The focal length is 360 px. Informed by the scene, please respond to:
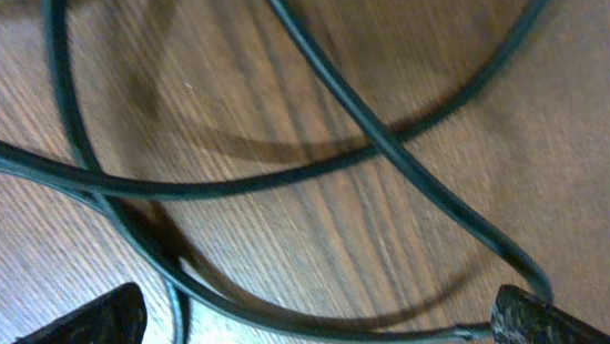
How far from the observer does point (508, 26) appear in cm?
13.4

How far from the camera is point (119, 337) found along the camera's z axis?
0.09 metres

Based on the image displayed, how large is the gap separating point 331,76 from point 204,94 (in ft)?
0.14

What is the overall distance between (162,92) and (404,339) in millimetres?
141

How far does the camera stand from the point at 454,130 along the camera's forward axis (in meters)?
0.14

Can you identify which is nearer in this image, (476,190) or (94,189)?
(94,189)

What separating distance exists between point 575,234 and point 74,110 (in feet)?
0.69

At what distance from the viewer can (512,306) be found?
84mm

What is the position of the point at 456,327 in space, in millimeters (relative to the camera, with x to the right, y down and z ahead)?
(70, 72, 163)

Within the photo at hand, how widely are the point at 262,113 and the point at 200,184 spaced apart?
3.3 cm

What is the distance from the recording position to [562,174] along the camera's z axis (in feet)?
0.50

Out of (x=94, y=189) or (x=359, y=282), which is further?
(x=359, y=282)

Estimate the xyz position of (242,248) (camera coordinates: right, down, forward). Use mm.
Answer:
(-24, 29, 139)

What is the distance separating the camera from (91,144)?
0.12 meters

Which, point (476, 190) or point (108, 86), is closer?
point (108, 86)

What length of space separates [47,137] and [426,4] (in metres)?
0.14

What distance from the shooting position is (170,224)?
0.13 m

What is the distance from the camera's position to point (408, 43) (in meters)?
0.13

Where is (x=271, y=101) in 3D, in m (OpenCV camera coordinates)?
(-0.012, -0.025, 0.128)

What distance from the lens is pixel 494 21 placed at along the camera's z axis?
13.2cm

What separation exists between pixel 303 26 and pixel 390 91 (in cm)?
4.0
